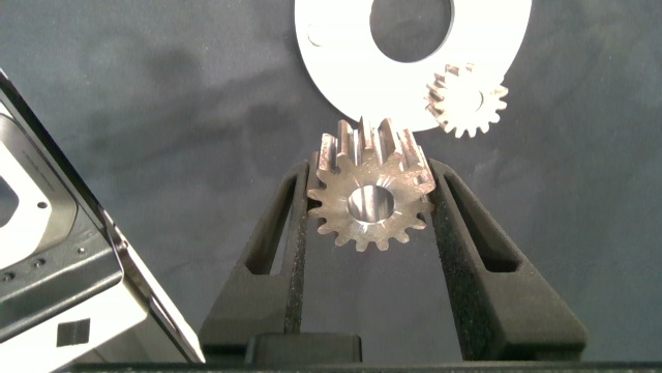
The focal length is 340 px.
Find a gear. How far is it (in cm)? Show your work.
Pixel: (370, 182)
Edge pixels: (308, 185), (434, 185)
Apparent size = 434 - 308 = 126 px
Physical size: about 3.9 cm
Depth = focal length * physical size / apparent size = 340 * 3.9 / 126 = 10.5 cm
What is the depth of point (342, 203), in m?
0.108
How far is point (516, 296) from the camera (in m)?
0.070
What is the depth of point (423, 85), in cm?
21.2
